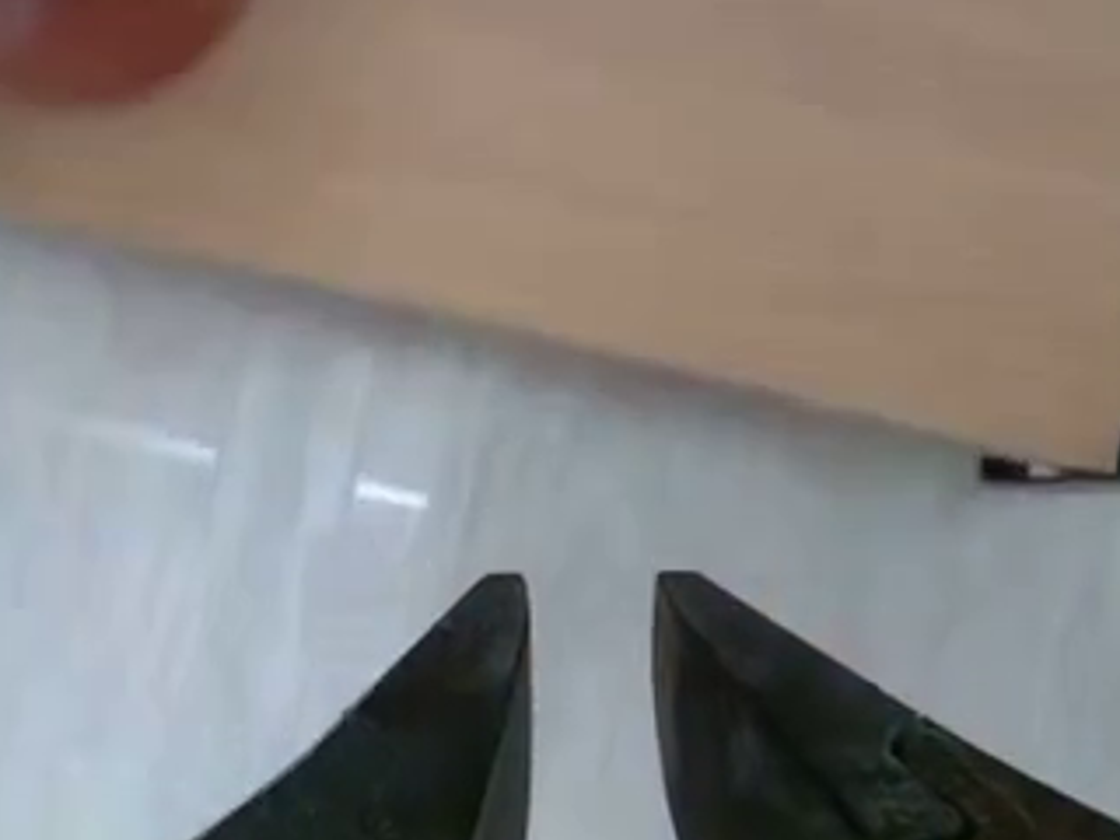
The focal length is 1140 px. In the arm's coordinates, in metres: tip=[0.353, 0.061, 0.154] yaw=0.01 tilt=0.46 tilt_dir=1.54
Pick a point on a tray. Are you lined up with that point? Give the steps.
Tray: at (771, 103)
Where the gripper would land: (526, 582)
Offset right in the image ≈ 0.049 m
Offset up in the image ≈ 0.100 m
Image right, in the arm's axes = (cos(yaw), sin(yaw)) = (cos(0.01), sin(0.01)) = (1.000, 0.010)
Image up, in the arm's axes = (-sin(yaw), cos(yaw)) = (-0.010, 1.000)
Move = offset right * image right + offset up * image up = 0.049 * (1.000, 0.010) + 0.100 * (-0.010, 1.000) = (0.048, 0.100) m
New position = tip + move = (0.353, 0.061) + (0.048, 0.100) = (0.401, 0.161) m
Distance to move = sqrt(0.048^2 + 0.100^2) = 0.111 m
Lined up (within 0.02 m)? 0.111 >= 0.02, so no
